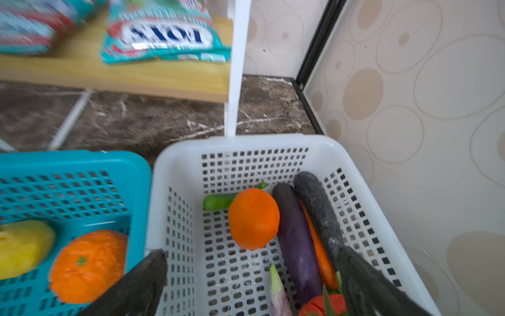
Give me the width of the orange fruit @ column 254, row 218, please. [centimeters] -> About 7 cm
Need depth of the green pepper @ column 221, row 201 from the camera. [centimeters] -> About 27 cm
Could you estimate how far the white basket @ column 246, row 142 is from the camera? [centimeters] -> About 24 cm
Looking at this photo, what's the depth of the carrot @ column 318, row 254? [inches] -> About 10 in
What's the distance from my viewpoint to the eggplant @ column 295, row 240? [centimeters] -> About 24 cm
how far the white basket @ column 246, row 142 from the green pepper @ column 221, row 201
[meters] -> About 0.10 m
